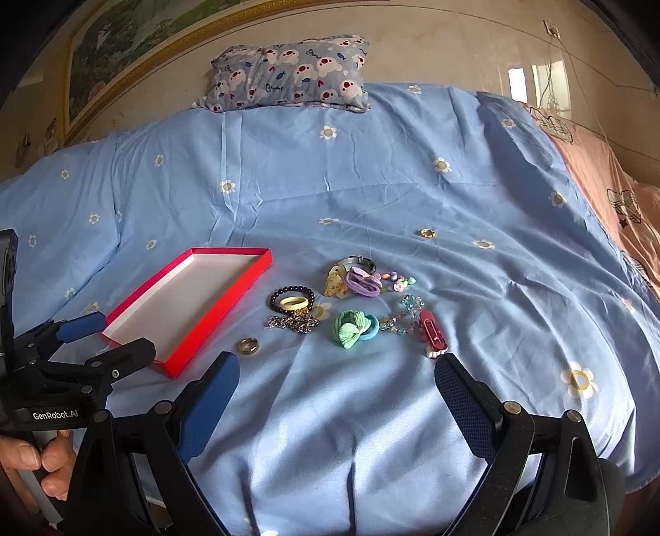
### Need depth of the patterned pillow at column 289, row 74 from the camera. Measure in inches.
21.1 in

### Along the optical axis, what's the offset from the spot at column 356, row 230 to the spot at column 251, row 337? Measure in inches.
-8.5 in

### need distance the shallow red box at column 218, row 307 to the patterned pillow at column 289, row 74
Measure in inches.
26.3 in

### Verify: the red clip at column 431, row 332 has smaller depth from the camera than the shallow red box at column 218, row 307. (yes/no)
Yes

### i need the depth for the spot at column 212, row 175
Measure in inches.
25.0 in

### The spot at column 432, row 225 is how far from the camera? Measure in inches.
19.4 in

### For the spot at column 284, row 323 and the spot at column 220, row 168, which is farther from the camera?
The spot at column 220, row 168

